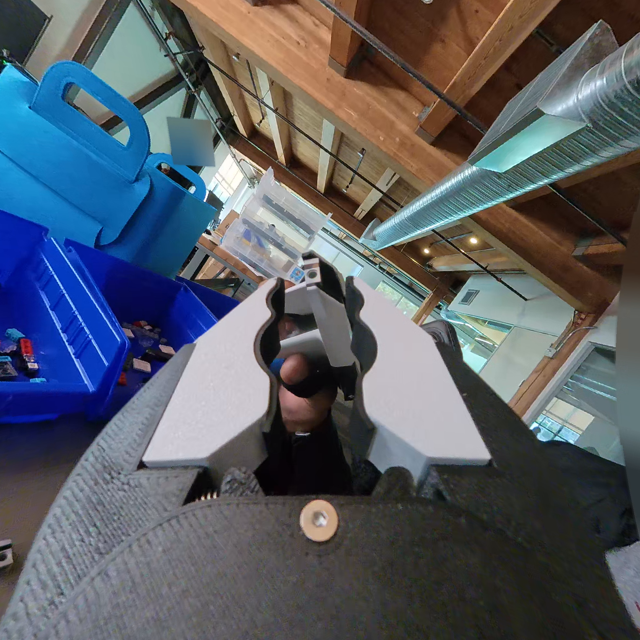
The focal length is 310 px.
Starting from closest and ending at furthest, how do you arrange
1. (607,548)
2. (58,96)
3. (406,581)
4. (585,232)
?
1. (406,581)
2. (607,548)
3. (58,96)
4. (585,232)

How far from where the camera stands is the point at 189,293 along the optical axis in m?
0.606

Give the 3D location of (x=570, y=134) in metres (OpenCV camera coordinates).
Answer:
(1.287, -0.956, 1.570)

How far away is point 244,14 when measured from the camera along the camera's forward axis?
3.281 meters

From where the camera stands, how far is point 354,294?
0.123 metres

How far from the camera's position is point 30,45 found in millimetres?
3179

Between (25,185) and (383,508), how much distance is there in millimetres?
679

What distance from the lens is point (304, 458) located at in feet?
1.010

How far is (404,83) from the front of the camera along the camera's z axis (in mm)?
3381

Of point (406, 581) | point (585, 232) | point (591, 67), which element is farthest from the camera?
point (585, 232)

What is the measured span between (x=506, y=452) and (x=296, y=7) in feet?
15.471

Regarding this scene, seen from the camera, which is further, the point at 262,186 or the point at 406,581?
the point at 262,186

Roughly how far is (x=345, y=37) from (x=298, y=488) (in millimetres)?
3850

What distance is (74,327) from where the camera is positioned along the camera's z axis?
0.337 meters

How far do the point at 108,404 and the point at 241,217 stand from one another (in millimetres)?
1512

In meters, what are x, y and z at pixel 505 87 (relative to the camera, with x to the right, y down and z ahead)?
(1.621, -2.039, 2.658)

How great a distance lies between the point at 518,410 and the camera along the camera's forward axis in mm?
4094

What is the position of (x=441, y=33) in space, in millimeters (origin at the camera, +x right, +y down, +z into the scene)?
(1033, -2434, 2562)

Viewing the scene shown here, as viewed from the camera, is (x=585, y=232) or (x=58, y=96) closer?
(x=58, y=96)

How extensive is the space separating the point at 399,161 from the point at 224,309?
11.567 ft

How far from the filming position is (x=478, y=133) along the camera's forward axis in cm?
337.0

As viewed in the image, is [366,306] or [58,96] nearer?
[366,306]

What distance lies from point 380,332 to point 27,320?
0.469 m
